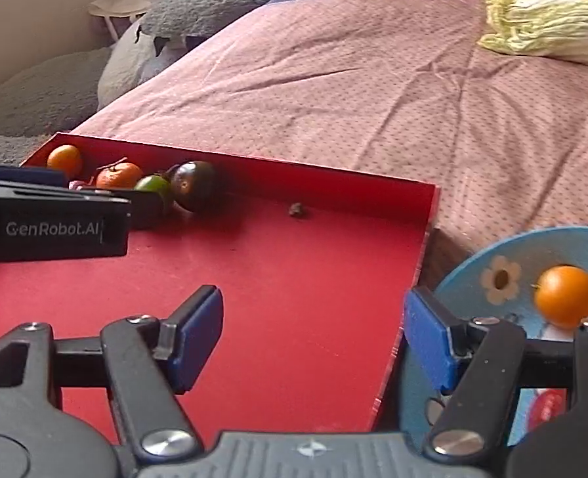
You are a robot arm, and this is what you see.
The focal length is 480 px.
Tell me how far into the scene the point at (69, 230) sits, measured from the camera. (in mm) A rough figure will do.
147 millimeters.
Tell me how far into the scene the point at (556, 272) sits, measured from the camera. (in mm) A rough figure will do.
241 millimeters.
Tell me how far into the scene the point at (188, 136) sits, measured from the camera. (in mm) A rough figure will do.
421 millimeters.
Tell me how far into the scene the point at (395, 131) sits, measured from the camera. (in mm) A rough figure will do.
382 millimeters.
